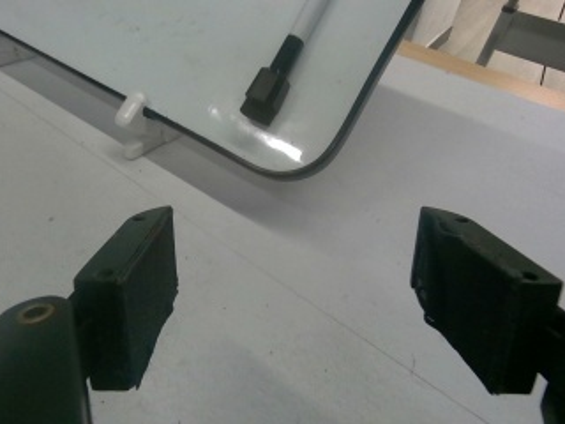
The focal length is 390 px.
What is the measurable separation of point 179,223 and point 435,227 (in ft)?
0.48

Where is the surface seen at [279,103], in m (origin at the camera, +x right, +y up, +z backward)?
(-0.002, 0.054, -0.193)

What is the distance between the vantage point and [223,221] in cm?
21.1

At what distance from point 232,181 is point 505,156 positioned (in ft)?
0.66

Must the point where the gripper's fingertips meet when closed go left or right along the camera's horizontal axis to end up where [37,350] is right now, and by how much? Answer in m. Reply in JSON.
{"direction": "left", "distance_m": 0.038}

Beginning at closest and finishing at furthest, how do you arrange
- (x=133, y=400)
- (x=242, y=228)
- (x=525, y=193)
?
(x=133, y=400)
(x=242, y=228)
(x=525, y=193)

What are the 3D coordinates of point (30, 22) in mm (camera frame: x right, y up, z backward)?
(-180, 136, -263)

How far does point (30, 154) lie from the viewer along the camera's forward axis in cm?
22.9

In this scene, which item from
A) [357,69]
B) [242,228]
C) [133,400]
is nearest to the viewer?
[133,400]

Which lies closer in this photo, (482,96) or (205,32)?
(205,32)

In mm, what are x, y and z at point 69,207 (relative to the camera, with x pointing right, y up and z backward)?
(-117, 2, -204)

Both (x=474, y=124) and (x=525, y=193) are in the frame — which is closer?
(x=525, y=193)

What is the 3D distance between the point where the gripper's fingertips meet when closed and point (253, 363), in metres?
0.07

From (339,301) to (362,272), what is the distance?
2.2 cm

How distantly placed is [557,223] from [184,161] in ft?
0.76

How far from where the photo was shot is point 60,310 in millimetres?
63

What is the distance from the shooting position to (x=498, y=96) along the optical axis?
348mm

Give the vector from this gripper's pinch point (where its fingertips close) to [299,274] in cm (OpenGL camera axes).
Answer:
(0.6, -2.5, -8.0)

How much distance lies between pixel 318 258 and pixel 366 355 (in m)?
0.05

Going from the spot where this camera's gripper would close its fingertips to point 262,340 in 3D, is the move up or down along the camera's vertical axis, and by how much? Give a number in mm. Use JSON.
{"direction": "down", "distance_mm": 49}

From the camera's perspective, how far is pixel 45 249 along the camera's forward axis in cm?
18.4

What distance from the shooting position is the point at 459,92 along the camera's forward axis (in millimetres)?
345

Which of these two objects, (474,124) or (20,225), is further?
(474,124)

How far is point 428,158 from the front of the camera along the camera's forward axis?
273 mm

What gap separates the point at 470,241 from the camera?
0.08 metres

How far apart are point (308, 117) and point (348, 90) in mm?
23

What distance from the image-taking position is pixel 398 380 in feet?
0.53
